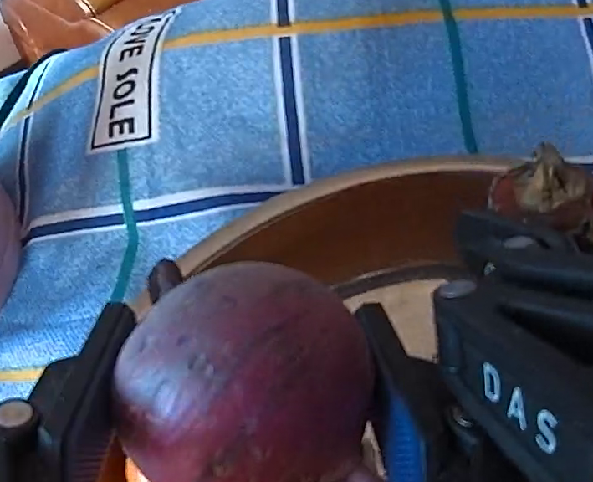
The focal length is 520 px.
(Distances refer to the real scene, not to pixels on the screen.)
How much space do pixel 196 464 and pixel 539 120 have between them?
0.21 meters

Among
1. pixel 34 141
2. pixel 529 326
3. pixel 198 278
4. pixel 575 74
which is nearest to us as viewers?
pixel 529 326

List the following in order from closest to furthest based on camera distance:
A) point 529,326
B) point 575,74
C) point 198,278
point 529,326 < point 198,278 < point 575,74

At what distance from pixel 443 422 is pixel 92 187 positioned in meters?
0.20

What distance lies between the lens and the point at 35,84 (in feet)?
0.88

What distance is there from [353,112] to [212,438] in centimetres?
17.4

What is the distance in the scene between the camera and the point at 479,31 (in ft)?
0.71

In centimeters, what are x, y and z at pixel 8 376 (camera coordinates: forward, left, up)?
(18.0, 11.5, -5.8)

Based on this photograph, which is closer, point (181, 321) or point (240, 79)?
point (181, 321)

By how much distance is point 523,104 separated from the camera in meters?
0.22

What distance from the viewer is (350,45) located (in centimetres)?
22.0

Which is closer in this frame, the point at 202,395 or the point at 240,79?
the point at 202,395

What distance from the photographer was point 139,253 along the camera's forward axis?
0.706ft

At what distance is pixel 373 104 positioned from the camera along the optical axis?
22.0 centimetres

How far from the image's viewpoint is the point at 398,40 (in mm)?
218

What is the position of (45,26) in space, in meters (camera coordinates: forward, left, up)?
(1.173, 0.673, 0.572)

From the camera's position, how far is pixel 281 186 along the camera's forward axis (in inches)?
8.48

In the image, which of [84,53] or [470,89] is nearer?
[470,89]

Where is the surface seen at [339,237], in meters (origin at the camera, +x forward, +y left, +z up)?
(0.183, -0.016, 0.001)

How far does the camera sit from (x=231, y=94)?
223 millimetres

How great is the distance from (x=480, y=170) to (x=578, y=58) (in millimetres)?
104

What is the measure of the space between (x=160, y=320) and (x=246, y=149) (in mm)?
144

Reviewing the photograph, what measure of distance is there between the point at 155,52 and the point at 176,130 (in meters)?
0.04
